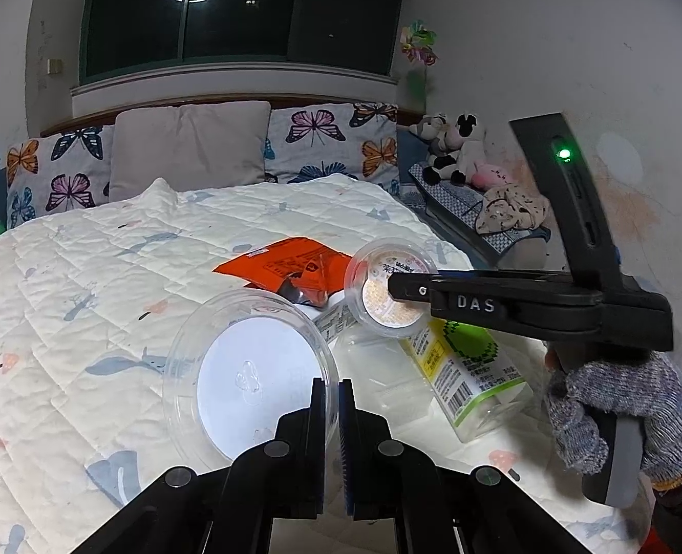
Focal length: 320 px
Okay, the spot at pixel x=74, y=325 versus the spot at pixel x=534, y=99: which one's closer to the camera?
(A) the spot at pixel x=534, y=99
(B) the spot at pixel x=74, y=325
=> (B)
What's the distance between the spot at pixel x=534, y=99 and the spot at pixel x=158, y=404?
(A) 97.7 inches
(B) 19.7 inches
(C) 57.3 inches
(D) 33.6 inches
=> (C)
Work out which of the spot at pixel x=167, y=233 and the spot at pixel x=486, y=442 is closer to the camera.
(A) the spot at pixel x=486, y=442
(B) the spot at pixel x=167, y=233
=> (A)
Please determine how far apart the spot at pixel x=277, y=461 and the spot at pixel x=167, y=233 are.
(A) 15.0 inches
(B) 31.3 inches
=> (A)
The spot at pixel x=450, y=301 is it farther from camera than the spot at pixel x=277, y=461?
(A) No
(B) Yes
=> (B)
